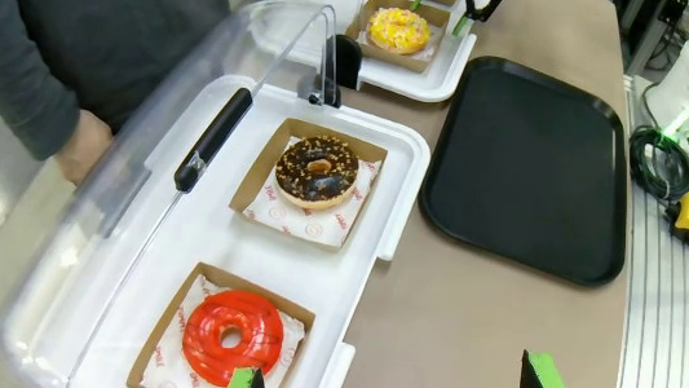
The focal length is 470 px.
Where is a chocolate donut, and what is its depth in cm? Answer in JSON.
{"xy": [317, 171], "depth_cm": 51.3}
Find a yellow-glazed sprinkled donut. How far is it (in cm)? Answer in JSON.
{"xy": [397, 30], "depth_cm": 65.4}
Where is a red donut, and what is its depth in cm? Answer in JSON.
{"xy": [242, 311], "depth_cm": 41.6}
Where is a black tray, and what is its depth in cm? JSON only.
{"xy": [526, 175], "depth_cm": 58.1}
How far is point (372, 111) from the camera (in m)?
0.611
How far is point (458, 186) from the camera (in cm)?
56.0
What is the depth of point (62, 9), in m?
0.419
